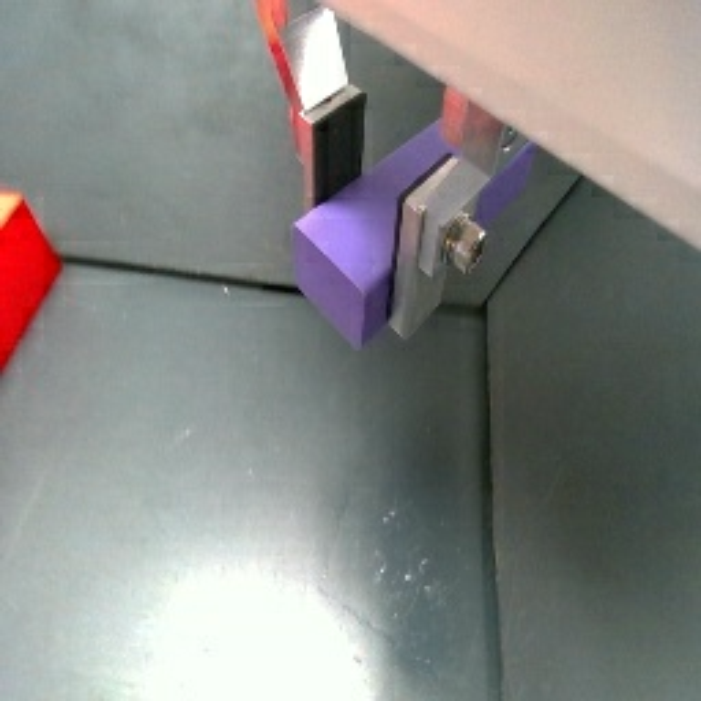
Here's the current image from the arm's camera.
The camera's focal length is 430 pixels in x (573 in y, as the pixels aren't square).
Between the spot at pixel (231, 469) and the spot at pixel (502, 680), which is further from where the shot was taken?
the spot at pixel (231, 469)
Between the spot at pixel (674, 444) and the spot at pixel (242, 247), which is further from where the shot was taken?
the spot at pixel (242, 247)
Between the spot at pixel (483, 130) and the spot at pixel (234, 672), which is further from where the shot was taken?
the spot at pixel (234, 672)
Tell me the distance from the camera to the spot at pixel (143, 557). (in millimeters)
220 mm
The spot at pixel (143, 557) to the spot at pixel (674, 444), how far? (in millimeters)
244 mm
